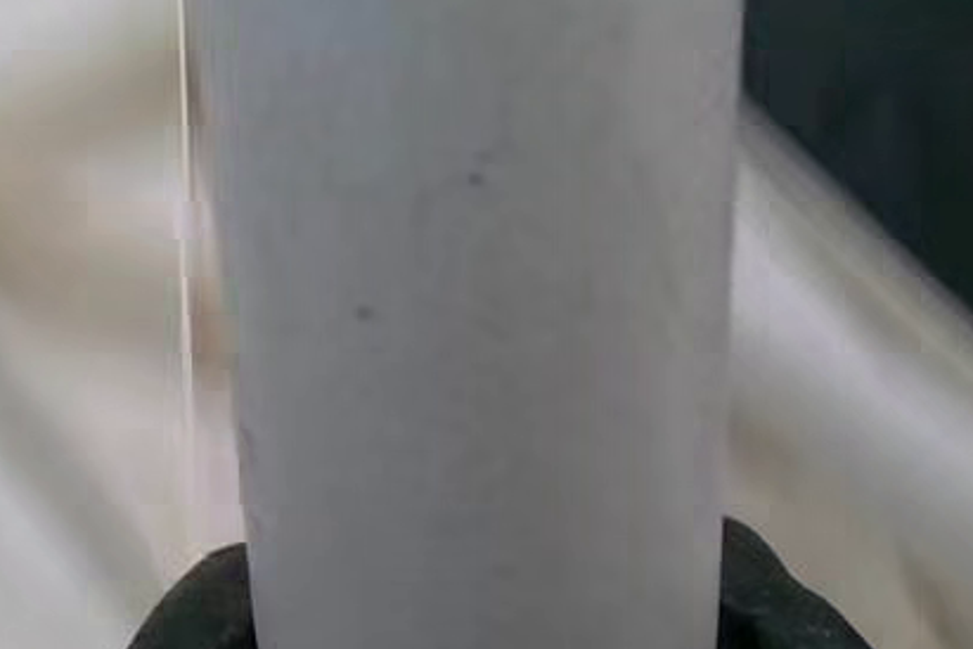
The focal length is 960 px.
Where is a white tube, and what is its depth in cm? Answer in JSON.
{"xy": [462, 117], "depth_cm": 5.6}
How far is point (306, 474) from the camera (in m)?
0.063
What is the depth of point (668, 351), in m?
0.061
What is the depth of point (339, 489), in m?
0.062
